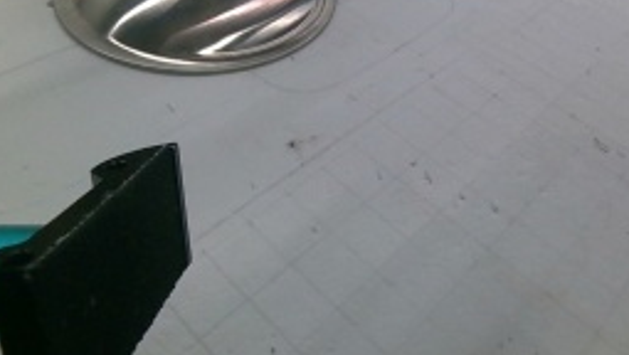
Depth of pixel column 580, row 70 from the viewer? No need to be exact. 28 cm
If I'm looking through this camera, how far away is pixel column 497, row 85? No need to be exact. 27 cm
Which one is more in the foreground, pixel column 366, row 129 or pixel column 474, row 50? Pixel column 366, row 129
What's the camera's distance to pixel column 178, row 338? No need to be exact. 18 cm
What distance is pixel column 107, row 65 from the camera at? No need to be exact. 26 cm
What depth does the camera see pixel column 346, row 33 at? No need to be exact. 28 cm
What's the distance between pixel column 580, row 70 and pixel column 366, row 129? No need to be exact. 14 cm
